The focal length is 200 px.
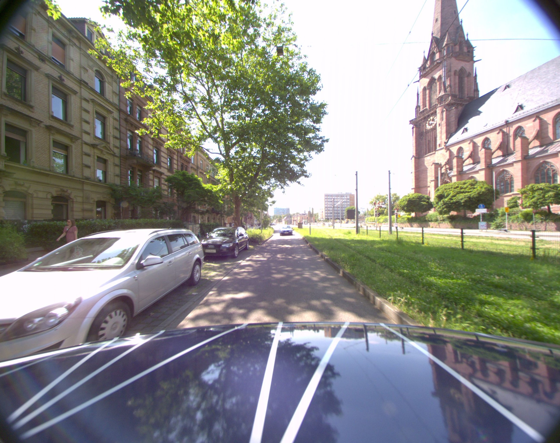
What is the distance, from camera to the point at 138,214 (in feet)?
70.0

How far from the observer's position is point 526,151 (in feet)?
112

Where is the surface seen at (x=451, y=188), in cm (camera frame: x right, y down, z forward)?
(2898, -589, 3341)

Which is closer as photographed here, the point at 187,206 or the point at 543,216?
the point at 187,206

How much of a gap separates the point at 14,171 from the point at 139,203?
6.82 meters

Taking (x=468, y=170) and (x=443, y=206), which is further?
(x=468, y=170)

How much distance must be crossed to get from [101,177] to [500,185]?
6143 centimetres

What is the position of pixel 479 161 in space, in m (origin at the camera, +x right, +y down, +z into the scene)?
(44.18, -13.89, 43.76)

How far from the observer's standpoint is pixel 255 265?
827 cm

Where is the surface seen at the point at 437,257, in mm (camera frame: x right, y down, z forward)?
(6521, 1417, 8199)

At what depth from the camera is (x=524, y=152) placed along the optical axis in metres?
34.1

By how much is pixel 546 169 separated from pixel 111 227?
5709 cm

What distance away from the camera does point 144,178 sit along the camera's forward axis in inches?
868

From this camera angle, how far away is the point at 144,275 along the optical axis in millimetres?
3073

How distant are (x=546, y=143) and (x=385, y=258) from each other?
169 feet

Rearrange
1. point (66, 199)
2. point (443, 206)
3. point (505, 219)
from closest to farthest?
point (66, 199), point (505, 219), point (443, 206)

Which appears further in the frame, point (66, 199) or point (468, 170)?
point (468, 170)

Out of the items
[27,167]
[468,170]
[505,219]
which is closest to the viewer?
[27,167]

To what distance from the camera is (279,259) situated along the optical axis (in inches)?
371

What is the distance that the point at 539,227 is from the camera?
23.0 m

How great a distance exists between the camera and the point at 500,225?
27.0 metres

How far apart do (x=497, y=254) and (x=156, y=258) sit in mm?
13259

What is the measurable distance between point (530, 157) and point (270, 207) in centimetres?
4877
